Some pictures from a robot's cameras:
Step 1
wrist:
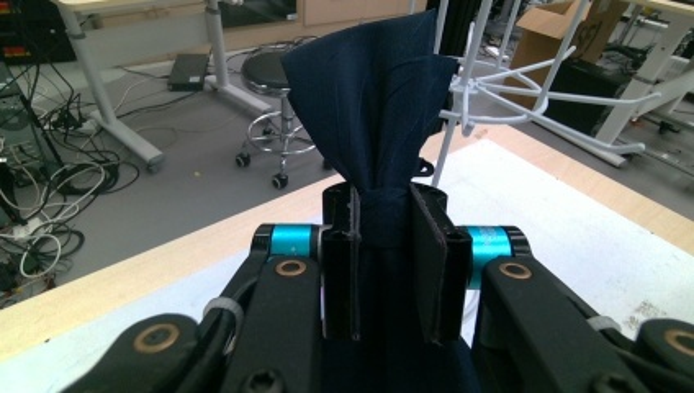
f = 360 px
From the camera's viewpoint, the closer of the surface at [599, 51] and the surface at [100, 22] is the surface at [100, 22].
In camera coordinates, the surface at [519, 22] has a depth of 1.9 m.
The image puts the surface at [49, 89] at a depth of 1.8 m.
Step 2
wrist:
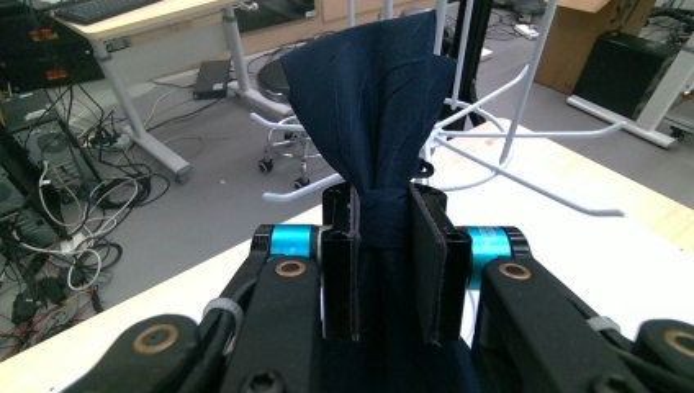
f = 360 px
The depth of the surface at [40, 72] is 2.0 m.
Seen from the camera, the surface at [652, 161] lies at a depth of 1.5 m.
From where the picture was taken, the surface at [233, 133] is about 1.7 m away.
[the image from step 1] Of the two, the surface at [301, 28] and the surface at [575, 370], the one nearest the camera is the surface at [575, 370].
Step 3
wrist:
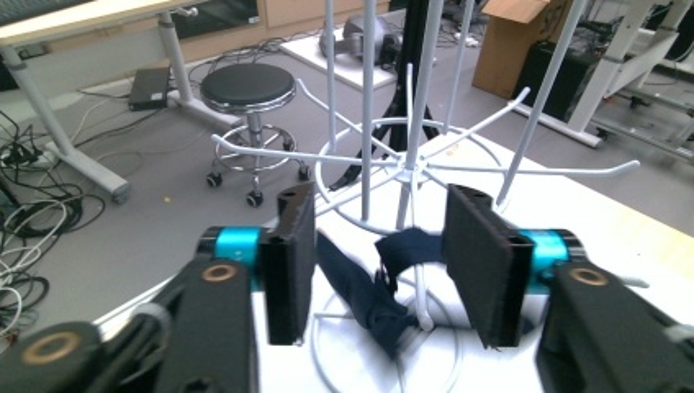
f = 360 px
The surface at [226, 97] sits 1.1 m from the camera.
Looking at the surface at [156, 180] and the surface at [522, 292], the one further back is the surface at [156, 180].
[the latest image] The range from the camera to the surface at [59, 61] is 1.3 m.
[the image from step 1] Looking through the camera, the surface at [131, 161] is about 1.5 m away.
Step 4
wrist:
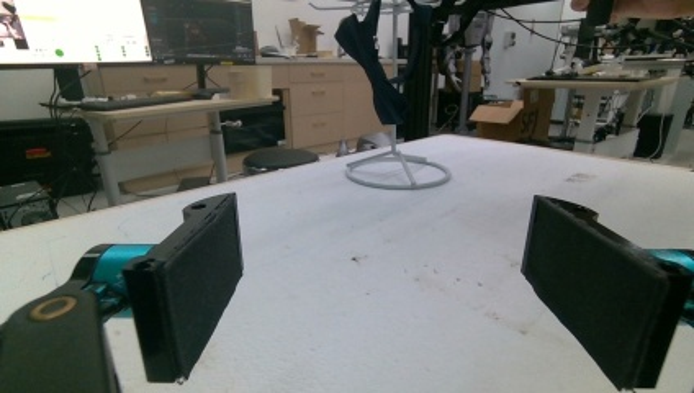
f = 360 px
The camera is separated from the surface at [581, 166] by 0.5 m.
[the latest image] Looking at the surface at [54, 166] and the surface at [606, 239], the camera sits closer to the surface at [606, 239].
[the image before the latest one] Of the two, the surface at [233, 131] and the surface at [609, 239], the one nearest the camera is the surface at [609, 239].
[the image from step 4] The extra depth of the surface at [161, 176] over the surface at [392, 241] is 2.1 m.
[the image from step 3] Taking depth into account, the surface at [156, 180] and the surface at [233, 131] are 0.4 m apart.
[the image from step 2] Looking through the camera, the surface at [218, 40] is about 1.7 m away.
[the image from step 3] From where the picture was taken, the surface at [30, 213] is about 1.3 m away.
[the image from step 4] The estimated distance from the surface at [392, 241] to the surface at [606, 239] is 0.2 m.
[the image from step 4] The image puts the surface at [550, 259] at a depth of 0.1 m.
